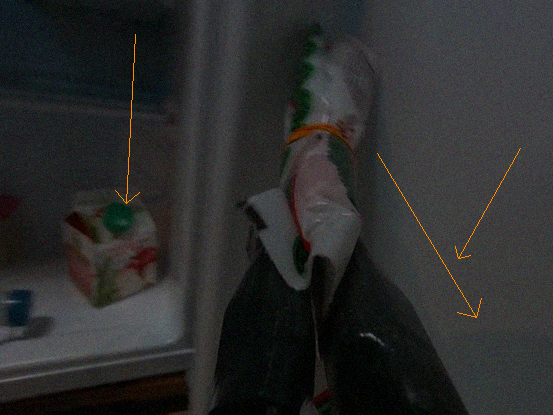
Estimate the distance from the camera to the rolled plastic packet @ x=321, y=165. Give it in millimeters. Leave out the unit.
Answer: 87
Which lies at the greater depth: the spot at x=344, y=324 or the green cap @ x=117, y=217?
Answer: green cap @ x=117, y=217
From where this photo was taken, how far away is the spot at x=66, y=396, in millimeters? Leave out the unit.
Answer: 298
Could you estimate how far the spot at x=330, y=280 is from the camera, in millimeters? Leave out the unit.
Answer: 64
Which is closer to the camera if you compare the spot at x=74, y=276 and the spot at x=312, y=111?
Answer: spot at x=312, y=111
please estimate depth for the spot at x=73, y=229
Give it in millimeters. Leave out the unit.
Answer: 334
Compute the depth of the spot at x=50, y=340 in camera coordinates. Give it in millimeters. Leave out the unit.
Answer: 306
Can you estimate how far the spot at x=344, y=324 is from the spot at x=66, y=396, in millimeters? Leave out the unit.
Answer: 337
